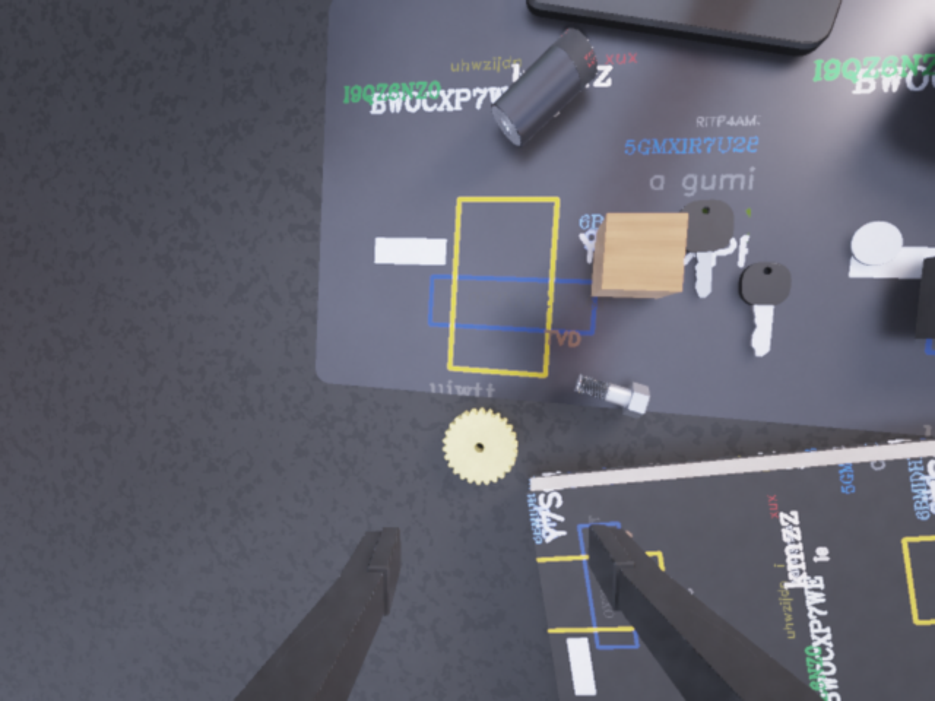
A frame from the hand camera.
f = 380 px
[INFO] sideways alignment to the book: Right: 13 cm
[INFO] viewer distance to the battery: 19 cm
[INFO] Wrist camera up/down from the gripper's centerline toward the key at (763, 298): Up
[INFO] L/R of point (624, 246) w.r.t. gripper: Right
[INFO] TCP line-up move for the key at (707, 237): Right: 12 cm and up: 12 cm
